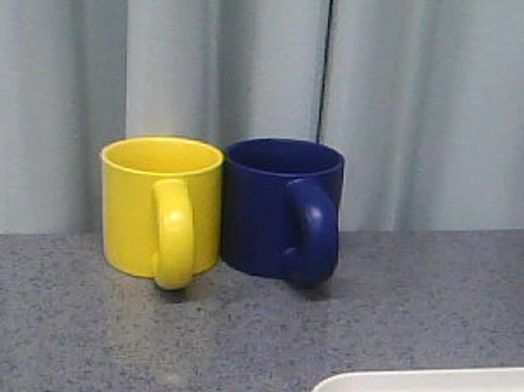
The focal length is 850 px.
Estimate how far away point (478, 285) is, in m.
0.624
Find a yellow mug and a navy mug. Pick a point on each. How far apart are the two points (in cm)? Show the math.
Yellow mug: pixel (163, 179), depth ≈ 57.5 cm
Navy mug: pixel (283, 182), depth ≈ 58.0 cm
Difference across the image ≈ 8.1 cm
Depth difference = 58.0 − 57.5 = 0.5 cm
Distance = √(difference across the image² + depth difference²) = √(8.1² + 0.5²) = 8.1 cm
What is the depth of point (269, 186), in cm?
58.5
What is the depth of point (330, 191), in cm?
59.7
